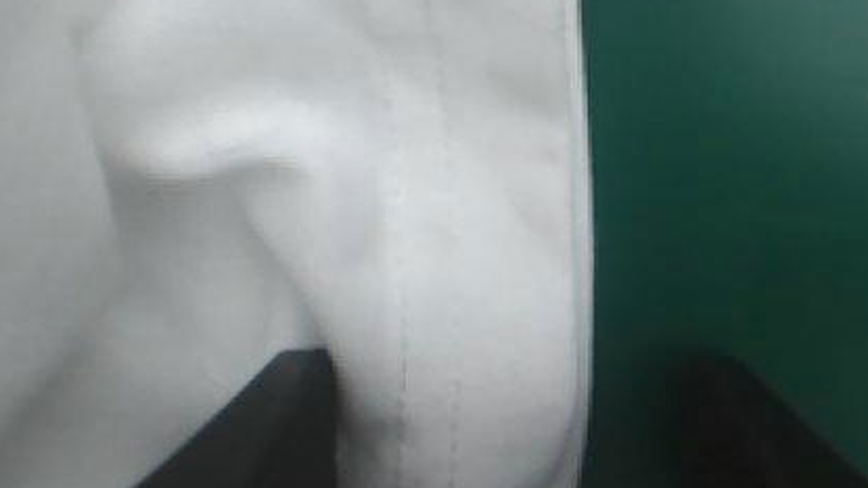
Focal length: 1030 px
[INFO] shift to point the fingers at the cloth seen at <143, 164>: 3.8 cm to the left; 3.4 cm up.
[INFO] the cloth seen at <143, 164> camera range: 10.9 cm.
